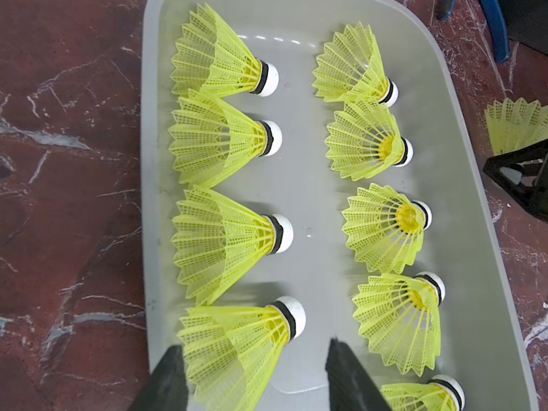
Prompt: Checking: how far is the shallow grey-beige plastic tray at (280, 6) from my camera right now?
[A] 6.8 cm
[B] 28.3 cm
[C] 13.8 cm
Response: B

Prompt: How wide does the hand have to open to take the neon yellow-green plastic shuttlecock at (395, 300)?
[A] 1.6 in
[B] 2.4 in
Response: B

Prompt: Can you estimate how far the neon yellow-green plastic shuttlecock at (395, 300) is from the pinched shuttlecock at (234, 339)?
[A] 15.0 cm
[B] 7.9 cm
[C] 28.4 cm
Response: A

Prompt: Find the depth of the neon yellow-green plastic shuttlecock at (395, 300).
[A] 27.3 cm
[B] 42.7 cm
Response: A

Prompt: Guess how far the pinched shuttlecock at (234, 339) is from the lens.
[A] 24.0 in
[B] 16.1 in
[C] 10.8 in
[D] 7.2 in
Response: D

